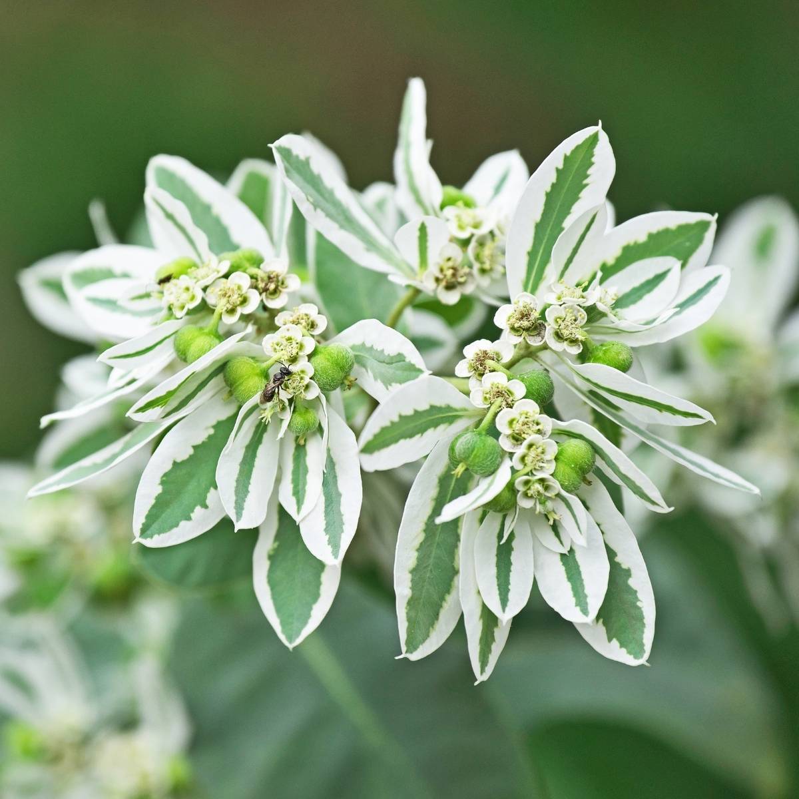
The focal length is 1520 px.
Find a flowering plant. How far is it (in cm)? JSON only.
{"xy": [375, 331], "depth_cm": 20.8}
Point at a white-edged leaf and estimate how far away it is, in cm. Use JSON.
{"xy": [429, 558], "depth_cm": 20.9}
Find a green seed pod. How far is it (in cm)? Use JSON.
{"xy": [331, 366], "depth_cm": 20.7}
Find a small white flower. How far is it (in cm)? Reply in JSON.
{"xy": [449, 275], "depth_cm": 22.4}
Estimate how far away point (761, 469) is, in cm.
29.5
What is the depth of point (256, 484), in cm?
21.3
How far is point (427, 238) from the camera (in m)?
0.220
